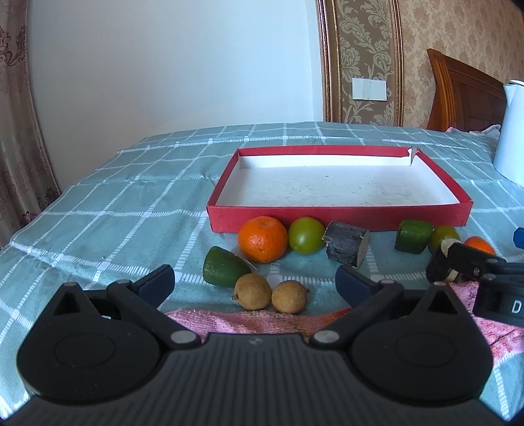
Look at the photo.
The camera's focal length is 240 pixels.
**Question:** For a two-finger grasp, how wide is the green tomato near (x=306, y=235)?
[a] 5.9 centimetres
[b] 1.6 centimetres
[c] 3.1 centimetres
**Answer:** c

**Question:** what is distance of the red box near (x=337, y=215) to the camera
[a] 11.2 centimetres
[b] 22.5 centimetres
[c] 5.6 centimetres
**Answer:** b

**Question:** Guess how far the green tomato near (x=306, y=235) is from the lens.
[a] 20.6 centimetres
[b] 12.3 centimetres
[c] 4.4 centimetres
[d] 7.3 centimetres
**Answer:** a

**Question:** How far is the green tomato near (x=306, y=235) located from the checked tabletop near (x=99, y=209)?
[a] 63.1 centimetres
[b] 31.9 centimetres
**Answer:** b

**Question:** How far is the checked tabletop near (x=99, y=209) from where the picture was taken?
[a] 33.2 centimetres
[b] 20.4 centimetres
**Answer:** a

